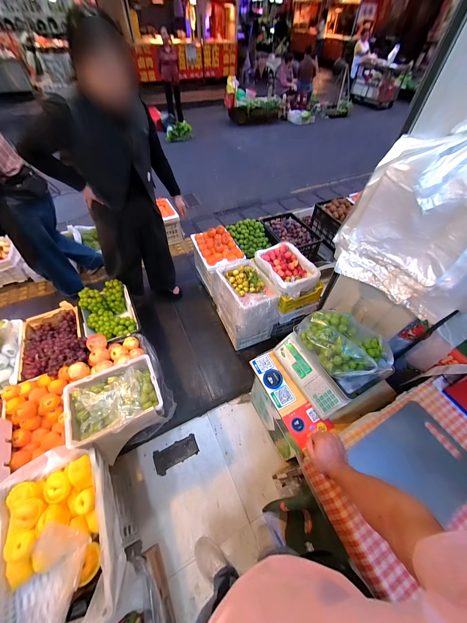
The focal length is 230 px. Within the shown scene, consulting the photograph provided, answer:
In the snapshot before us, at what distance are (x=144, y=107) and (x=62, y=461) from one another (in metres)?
1.576

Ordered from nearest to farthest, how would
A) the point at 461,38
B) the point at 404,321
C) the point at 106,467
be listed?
the point at 461,38 < the point at 404,321 < the point at 106,467

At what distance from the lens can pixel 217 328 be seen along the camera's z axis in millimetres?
1735

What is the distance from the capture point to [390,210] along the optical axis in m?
0.627

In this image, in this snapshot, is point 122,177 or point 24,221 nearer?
point 122,177

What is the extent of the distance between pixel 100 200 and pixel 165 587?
1766 millimetres

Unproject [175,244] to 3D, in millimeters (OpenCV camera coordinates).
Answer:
(-595, -690, 2391)

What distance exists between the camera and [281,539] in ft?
3.678

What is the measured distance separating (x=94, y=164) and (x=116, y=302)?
0.838 metres

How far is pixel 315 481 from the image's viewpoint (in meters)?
0.648

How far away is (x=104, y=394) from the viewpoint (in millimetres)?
1051

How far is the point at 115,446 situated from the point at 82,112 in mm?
1397

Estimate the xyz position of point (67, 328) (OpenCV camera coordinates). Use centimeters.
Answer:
(-109.2, 11.4, 152.2)

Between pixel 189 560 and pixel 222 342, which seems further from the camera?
pixel 222 342

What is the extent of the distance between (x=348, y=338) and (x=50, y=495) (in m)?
1.238

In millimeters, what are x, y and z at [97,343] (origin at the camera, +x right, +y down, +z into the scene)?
(-751, 178, 1282)

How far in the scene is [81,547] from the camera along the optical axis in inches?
31.25

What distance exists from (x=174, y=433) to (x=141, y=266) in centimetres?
115.7

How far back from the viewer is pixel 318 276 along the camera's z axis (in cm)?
140.9

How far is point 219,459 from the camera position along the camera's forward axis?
1.320 meters

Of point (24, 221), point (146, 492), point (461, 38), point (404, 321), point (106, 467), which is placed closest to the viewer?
point (461, 38)

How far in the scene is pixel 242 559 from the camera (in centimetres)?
109.1
